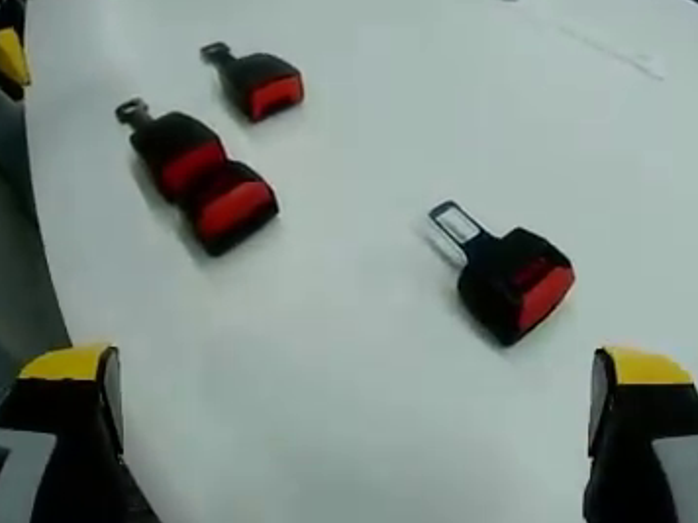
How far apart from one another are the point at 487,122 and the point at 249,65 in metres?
0.209

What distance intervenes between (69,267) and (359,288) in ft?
0.630

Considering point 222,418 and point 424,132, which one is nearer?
point 222,418

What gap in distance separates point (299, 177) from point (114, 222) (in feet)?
0.449

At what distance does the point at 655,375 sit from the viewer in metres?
0.086

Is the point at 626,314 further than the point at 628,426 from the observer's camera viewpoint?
Yes

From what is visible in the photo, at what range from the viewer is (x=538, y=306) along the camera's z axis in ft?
0.652

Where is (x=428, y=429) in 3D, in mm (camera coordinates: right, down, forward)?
(38, 83, 187)

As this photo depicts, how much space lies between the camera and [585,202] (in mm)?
273

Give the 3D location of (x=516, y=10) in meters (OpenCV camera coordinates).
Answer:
(0.249, -0.350, 0.484)

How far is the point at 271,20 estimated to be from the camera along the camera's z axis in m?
0.425

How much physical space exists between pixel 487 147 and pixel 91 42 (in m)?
0.505

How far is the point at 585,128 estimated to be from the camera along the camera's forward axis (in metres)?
0.330

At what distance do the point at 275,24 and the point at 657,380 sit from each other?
484 mm

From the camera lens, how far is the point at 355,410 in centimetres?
19.3

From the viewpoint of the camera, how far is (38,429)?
0.224 ft

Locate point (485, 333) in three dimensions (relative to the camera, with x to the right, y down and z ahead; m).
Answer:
(0.073, 0.041, 0.216)

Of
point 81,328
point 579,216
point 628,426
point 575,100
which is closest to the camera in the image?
point 628,426

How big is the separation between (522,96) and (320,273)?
27.3 cm

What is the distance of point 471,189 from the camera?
0.922 ft

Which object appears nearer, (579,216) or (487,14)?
(579,216)

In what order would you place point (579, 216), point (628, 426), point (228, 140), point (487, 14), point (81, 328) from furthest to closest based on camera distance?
point (487, 14) → point (228, 140) → point (579, 216) → point (81, 328) → point (628, 426)

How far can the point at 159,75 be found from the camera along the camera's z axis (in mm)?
362
